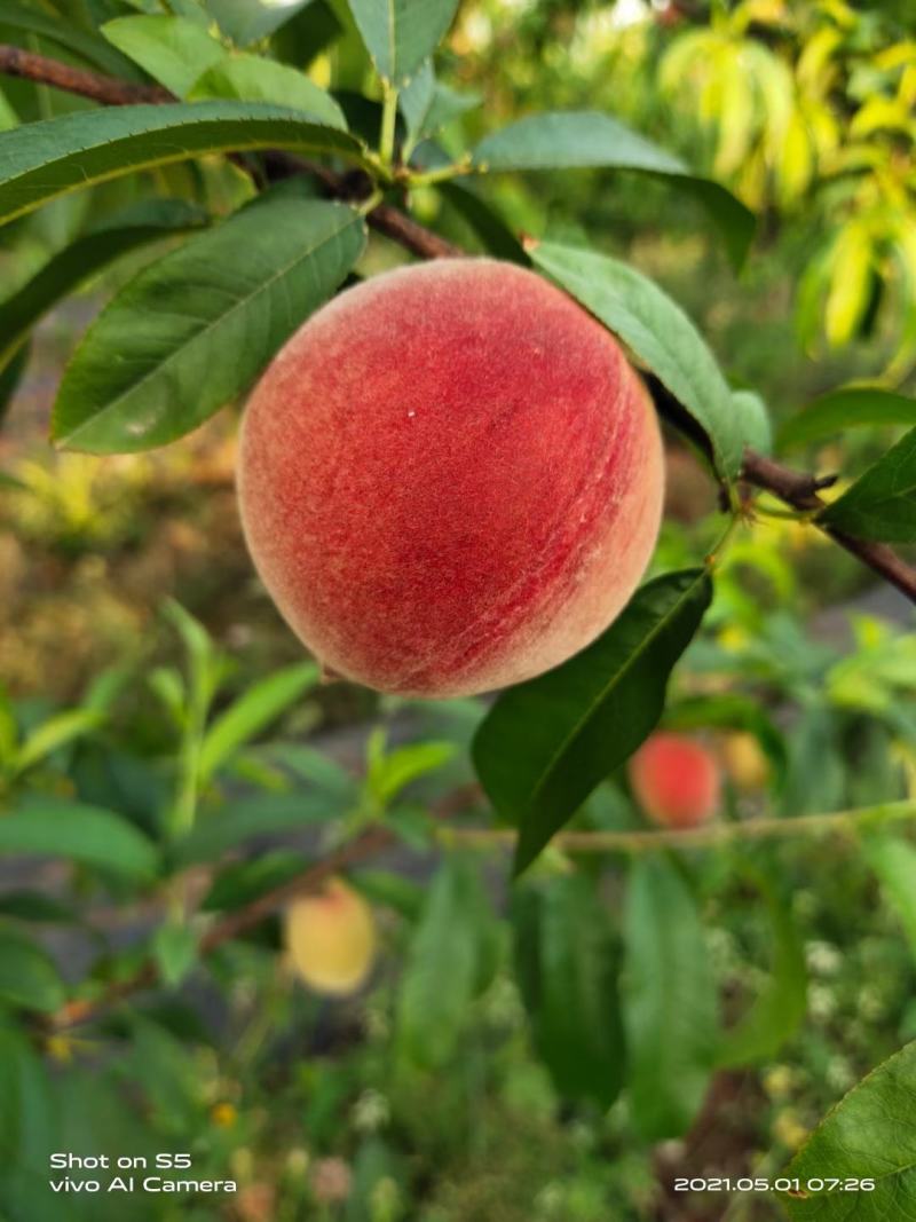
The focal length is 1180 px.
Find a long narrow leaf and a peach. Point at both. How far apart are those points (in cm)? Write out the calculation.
Long narrow leaf: pixel (203, 324), depth ≈ 20.9 cm
Peach: pixel (449, 479), depth ≈ 19.2 cm
Difference across the image ≈ 5.3 cm
Depth difference = 20.9 - 19.2 = 1.7 cm
Distance = sqrt(difference across the image^2 + depth difference^2) = sqrt(5.3^2 + 1.7^2) = 5.6 cm
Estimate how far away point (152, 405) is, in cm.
21.0
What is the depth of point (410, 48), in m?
0.213
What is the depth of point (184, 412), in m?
0.211
